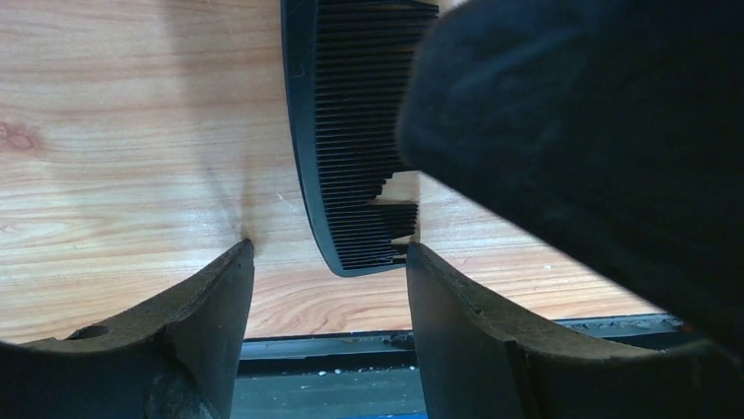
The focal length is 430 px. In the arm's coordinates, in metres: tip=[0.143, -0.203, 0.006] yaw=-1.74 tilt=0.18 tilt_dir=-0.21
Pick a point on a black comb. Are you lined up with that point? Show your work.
Black comb: at (359, 17)
Spot straight below the gripper: (329, 250)
Offset right in the image ≈ 0.006 m
Offset up in the image ≈ 0.080 m
Image right, in the arm's axes = (cos(yaw), sin(yaw)) = (cos(-1.74), sin(-1.74)) = (-0.168, -0.986)
Image up, in the arm's axes = (-sin(yaw), cos(yaw)) = (0.986, -0.168)
Move = offset right · image right + offset up · image up = 0.006 · (-0.168, -0.986) + 0.080 · (0.986, -0.168) = (0.078, -0.019) m
Target = tip + move = (0.143, -0.203) + (0.078, -0.019) = (0.221, -0.222) m
Distance to move = √(0.078² + (-0.019)²) = 0.080 m
Lined up (within 0.02 m)? 0.080 ≥ 0.02, so no
